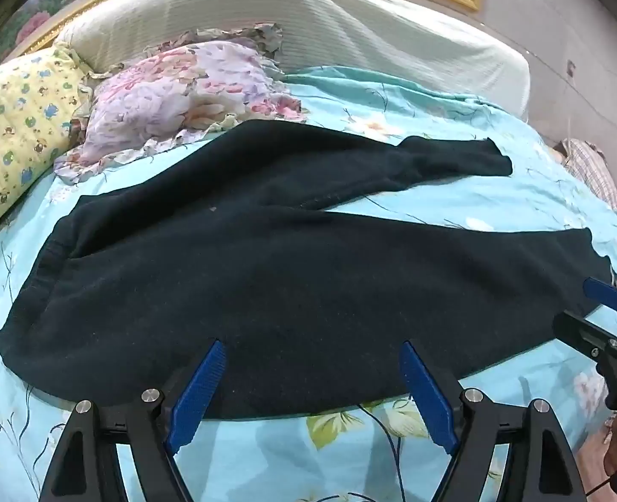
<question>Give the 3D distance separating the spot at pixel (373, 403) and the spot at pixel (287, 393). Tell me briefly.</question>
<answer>Somewhere around 47 mm.</answer>
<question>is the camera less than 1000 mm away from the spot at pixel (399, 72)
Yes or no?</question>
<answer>yes</answer>
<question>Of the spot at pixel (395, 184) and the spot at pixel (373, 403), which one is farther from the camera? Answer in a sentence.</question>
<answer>The spot at pixel (395, 184) is the more distant one.</answer>
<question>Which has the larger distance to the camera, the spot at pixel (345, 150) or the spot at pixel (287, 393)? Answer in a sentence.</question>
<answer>My answer is the spot at pixel (345, 150).</answer>
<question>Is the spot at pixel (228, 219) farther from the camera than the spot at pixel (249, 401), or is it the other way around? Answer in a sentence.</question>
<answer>It would be the spot at pixel (228, 219).</answer>
